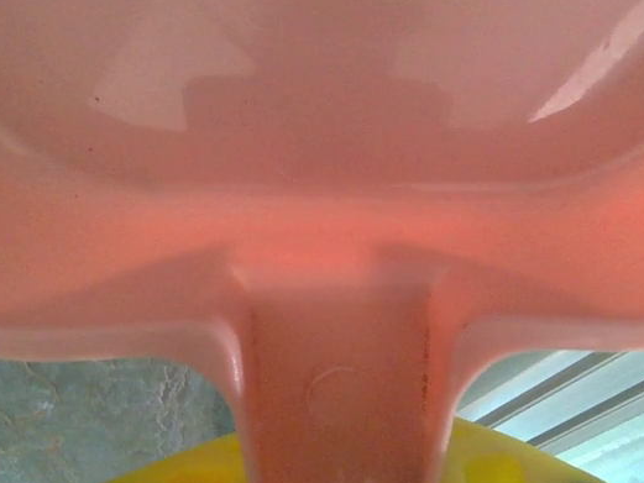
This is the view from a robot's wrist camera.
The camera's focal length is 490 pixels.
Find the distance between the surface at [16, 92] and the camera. 7.8 cm.
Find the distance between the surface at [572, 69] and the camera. 7.5 cm.
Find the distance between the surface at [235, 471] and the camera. 6.9 cm.
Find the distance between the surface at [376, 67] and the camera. 7.5 cm.
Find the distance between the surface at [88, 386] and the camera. 15.7 cm.
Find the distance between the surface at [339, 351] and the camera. 6.1 cm.
